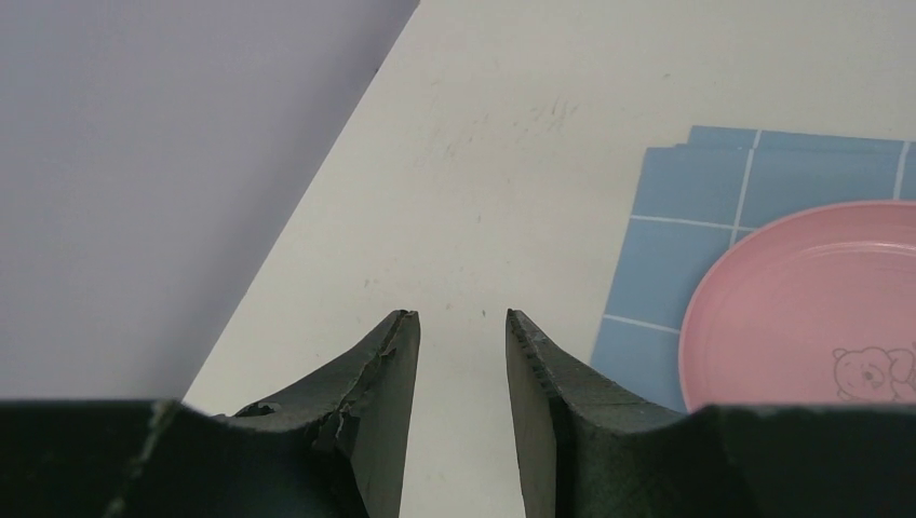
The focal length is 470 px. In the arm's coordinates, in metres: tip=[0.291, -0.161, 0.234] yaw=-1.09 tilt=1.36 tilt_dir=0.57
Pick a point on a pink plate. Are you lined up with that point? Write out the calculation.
Pink plate: pixel (799, 326)
Going straight down, the gripper lands at: (580, 420)
Gap right in the picture ≈ 0.142 m
Gap up in the picture ≈ 0.045 m
Picture right, in the arm's axes = (cos(yaw), sin(yaw)) = (cos(-1.09), sin(-1.09)) = (0.462, -0.887)
Picture up, in the arm's axes = (-sin(yaw), cos(yaw)) = (0.887, 0.462)
Move = gap right × picture right + gap up × picture up = 0.142 × (0.462, -0.887) + 0.045 × (0.887, 0.462) = (0.106, -0.105) m
Target = tip + move = (0.291, -0.161) + (0.106, -0.105) = (0.397, -0.266) m
Length of the move = √(0.106² + (-0.105)²) = 0.149 m
Lined up (within 0.02 m)? 0.149 ≥ 0.02, so no
